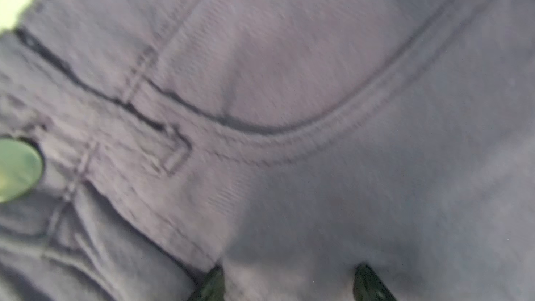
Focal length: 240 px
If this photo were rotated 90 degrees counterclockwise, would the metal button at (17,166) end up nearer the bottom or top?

bottom

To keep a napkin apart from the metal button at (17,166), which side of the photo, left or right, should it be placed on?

right

